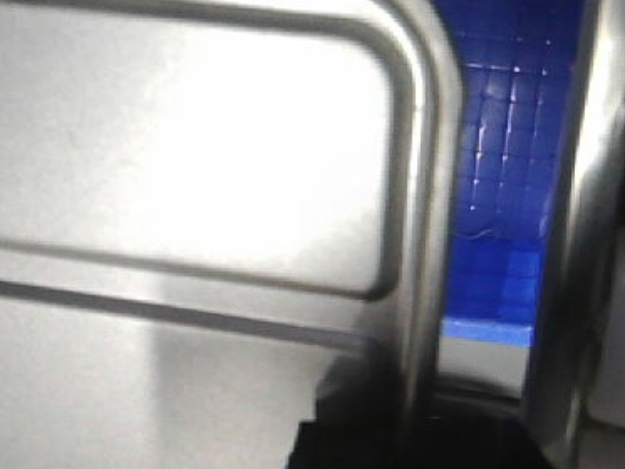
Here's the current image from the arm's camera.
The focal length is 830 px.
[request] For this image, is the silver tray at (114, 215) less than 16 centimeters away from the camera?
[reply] yes
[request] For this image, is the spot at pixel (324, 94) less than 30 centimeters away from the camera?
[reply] yes
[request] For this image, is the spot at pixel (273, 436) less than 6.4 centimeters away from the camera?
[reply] no
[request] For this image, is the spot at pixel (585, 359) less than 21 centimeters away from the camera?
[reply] yes
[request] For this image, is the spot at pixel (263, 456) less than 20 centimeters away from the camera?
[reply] yes
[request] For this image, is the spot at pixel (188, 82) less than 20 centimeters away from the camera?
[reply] yes
